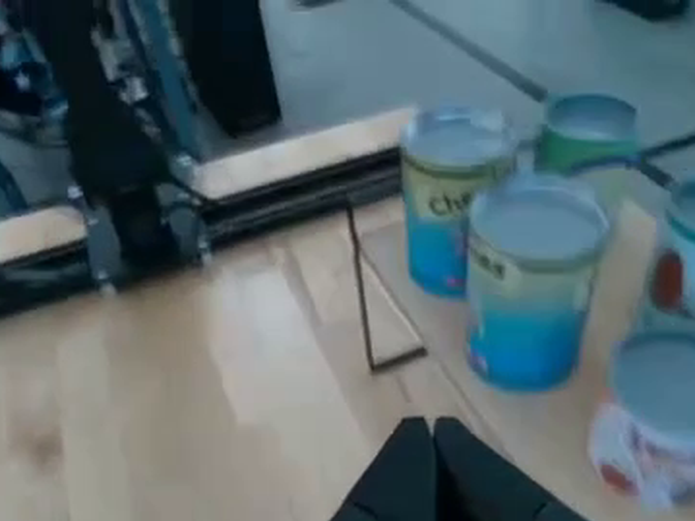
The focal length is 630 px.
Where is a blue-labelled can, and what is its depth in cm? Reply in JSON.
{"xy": [539, 225], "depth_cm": 30.1}
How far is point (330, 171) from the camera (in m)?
0.76
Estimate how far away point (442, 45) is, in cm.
315.5
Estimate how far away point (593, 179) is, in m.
0.39
